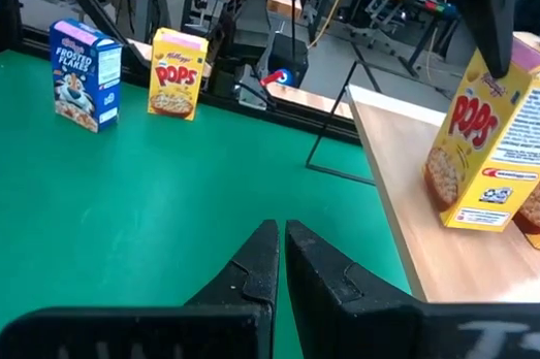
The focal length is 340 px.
quick check: the blue cereal box near column 85, row 50 or the yellow cereal box near column 516, row 116 closer to cam?

The yellow cereal box.

Does a 20 cm opening suffice to grasp the blue cereal box near column 85, row 50 across its width? (Y/N)

Y.

how big is the blue cereal box near column 85, row 50 lengthwise
Give it in centimetres.

Around 13.0 cm long.

